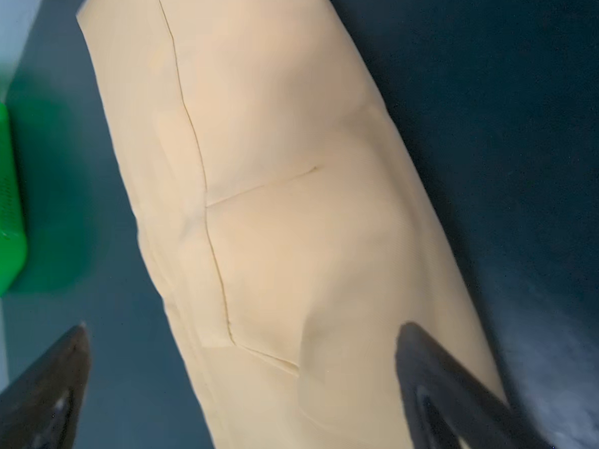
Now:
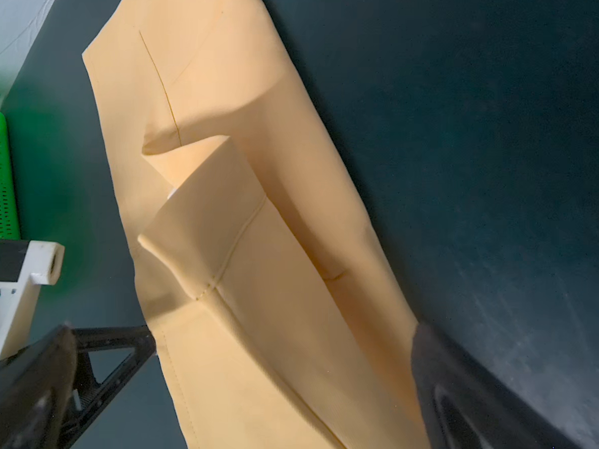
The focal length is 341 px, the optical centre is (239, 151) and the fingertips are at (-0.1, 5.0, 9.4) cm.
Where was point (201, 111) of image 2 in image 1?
[210, 41]
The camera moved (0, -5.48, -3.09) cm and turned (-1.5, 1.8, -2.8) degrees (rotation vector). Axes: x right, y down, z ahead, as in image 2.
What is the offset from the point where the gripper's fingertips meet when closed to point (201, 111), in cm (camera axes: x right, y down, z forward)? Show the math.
Match in image 1: (210, 41)
Lens distortion: small
With the camera's turn undone = (210, 41) rotated by (1.5, -1.8, 2.8) degrees = (205, 29)
Shift in y = 29 − 111 = -82 px
Pixels from centre = 29 − 151 = -122 px
Depth = (focal length × move down − pixels from centre × move ahead) ÷ shift = (341 × (-5.48) − (-122) × (-3.09)) ÷ (-82) = (-1868.68 − 376.98) ÷ (-82) = -2245.66 ÷ (-82) = 27.4 cm
Right of the camera ≈ -3.0 cm
Down from the camera ≈ -3.0 cm
From the fingertips = (right, down, depth) − fingertips = (-3.0, -3.0, 27.4) − (-0.1, 5.0, 9.4) = (-2.9, -8.0, 18.0) cm
If I closed now, would that point be between the fingertips? no
